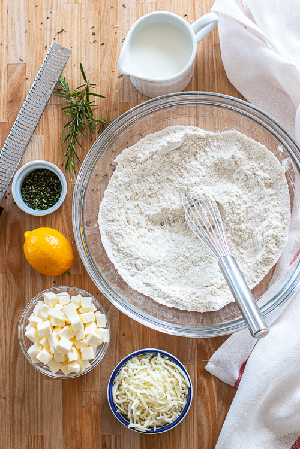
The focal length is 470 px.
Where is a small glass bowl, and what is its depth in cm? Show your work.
Location: (29, 343)
Opposite edges: (36, 295), (84, 373)
Apparent size = √((84 − 36)² + (373 − 295)²) = 92 px
Physical size ≈ 12.7 cm
Distance = focal length × physical size / apparent size = 470 × 12.7 / 92 = 64.9 cm
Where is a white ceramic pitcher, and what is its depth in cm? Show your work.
Location: (180, 76)
Opposite edges: (133, 85), (207, 13)
Apparent size = √((207 − 133)² + (85 − 13)²) = 103 px
Physical size ≈ 13.4 cm
Distance = focal length × physical size / apparent size = 470 × 13.4 / 103 = 61.1 cm
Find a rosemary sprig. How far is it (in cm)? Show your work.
Location: (78, 116)
Opposite edges: (75, 171), (81, 64)
Apparent size = √((81 − 75)² + (171 − 64)²) = 107 px
Physical size ≈ 15.0 cm
Distance = focal length × physical size / apparent size = 470 × 15.0 / 107 = 65.9 cm
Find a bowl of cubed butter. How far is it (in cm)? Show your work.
Location: (63, 332)
Opposite edges: (62, 285), (66, 378)
Apparent size = √((66 − 62)² + (378 − 285)²) = 93 px
Physical size ≈ 12.5 cm
Distance = focal length × physical size / apparent size = 470 × 12.5 / 93 = 63.2 cm
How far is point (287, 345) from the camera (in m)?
0.63
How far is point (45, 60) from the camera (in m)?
0.65
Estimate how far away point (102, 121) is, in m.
0.67
